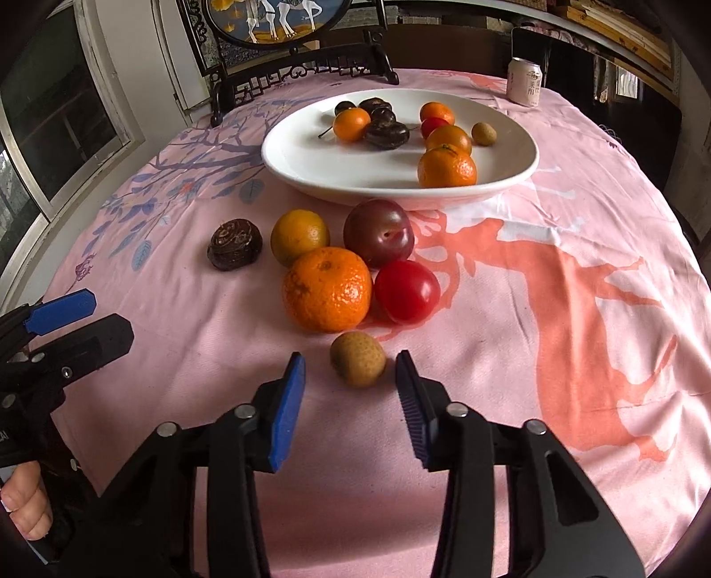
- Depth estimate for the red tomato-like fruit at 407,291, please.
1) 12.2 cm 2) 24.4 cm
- 1)
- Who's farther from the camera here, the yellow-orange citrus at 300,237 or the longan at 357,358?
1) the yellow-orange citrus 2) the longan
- 1)
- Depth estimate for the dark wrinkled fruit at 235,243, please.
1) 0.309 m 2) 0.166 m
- 2)
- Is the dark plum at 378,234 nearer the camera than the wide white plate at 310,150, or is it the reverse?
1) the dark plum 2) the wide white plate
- 1)
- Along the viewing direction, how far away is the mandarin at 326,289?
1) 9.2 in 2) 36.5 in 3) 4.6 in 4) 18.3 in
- 3)
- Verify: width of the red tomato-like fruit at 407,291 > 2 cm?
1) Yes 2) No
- 1)
